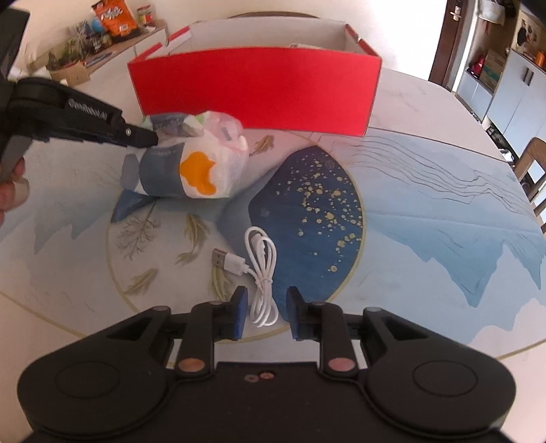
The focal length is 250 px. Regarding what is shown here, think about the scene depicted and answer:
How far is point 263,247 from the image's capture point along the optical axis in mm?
198

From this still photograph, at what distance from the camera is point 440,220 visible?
216mm

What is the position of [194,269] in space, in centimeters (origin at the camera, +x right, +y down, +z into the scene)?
(-5.8, 2.9, 19.6)

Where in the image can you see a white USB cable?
(259, 269)

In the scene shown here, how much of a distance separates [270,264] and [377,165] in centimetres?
17.1

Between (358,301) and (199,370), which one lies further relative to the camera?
(358,301)

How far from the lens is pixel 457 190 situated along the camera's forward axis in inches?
9.43

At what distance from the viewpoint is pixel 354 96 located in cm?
23.9

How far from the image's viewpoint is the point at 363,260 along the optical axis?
0.645 ft

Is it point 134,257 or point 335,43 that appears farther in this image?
point 335,43

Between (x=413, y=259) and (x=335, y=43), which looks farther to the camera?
(x=335, y=43)

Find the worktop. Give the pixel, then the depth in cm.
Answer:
(427, 218), 21.8 cm

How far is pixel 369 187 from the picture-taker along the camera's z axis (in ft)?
0.79

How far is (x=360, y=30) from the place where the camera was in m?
0.82

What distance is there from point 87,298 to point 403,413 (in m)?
0.24

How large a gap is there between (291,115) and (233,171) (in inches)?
4.90

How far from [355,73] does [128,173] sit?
245mm

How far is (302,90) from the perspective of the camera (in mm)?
241

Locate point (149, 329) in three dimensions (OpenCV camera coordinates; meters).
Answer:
(-0.038, 0.031, 0.072)
